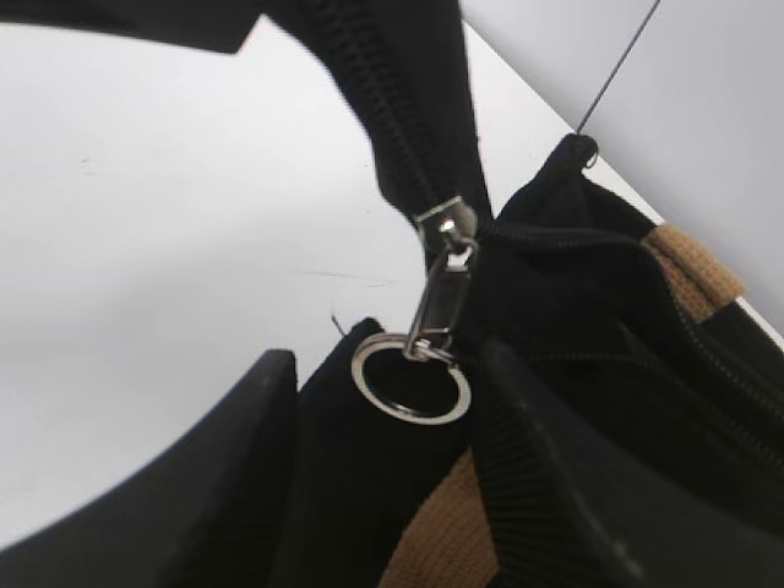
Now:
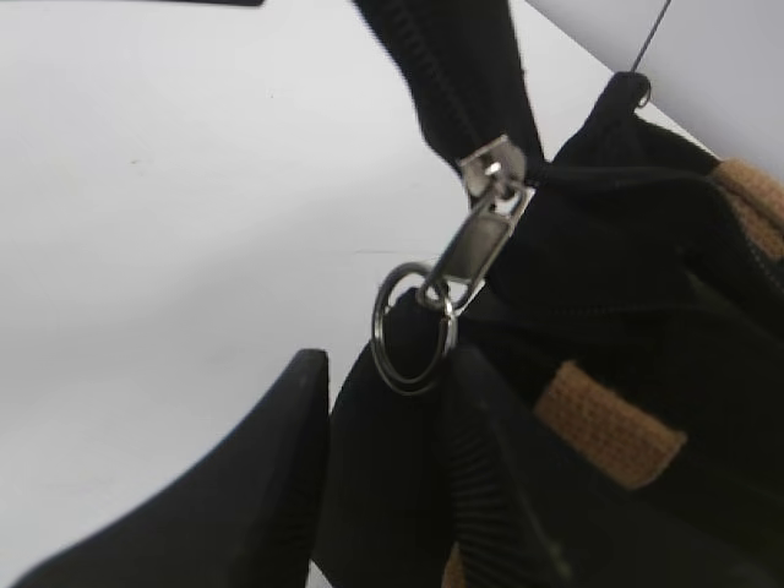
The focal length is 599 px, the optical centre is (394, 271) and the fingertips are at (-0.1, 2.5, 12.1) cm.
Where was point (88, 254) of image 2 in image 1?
[24, 251]
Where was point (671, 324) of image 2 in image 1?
[605, 372]
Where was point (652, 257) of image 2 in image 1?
[591, 309]
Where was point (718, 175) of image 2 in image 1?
[653, 238]
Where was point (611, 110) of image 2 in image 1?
[560, 169]
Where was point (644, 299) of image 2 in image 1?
[582, 347]
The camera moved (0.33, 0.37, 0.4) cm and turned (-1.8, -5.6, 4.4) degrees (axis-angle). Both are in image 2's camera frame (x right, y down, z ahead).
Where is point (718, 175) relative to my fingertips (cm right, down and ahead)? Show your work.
Match in image 1: (653, 238)
Lens distortion: small
Corrected for the turn = (653, 238) rotated by (1.8, 5.6, -4.4) degrees = (722, 194)
Disparity in y = 194 − 175 = 19 px
Pixels from centre = 194 − 271 = -77 px
Depth = (focal length × move down − pixels from centre × move ahead) ÷ disparity = (599 × 0.37 − (-77) × 0.4) ÷ 19 = (221.63 − (-30.8)) ÷ 19 = 252.43 ÷ 19 = 13.3 cm
Right of the camera = (x − centre x) × depth ÷ focal length = (718 − 394) × 13.3 ÷ 599 = 7.2 cm
Down from the camera = (y − centre y) × depth ÷ focal length = (175 − 271) × 13.3 ÷ 599 = -2.1 cm
From the fingertips = (right, down, depth) − fingertips = (7.2, -2.1, 13.3) − (-0.1, 2.5, 12.1) = (7.3, -4.6, 1.2) cm
Between the fingers? no
